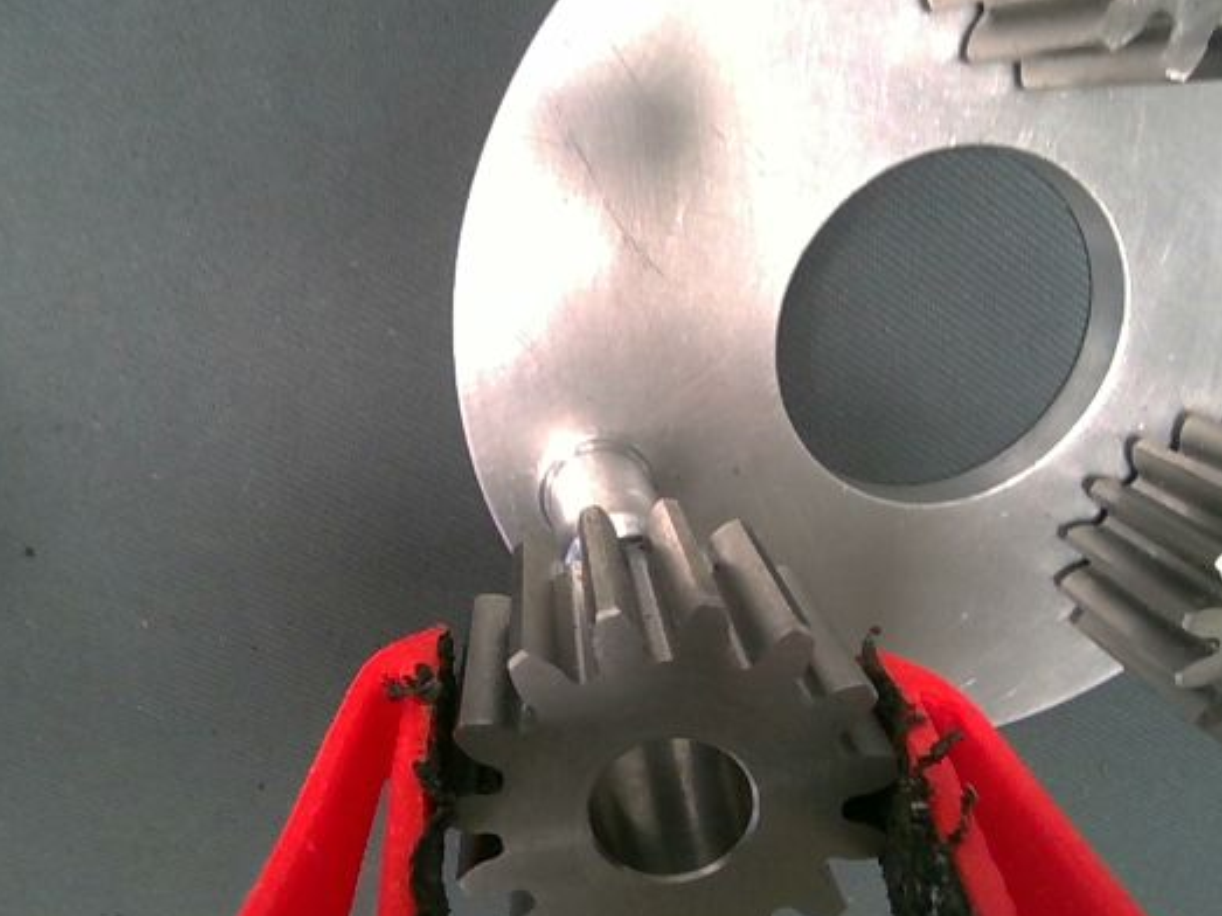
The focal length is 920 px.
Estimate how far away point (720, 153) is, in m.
0.122
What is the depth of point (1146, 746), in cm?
17.3
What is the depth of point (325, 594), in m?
0.143
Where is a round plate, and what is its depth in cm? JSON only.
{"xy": [744, 61], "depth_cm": 11.8}
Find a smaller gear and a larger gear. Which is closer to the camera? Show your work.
Smaller gear: pixel (1185, 583), depth: about 12.7 cm
Larger gear: pixel (655, 723), depth: about 7.9 cm
Depths: 7.9 < 12.7
Closer: larger gear
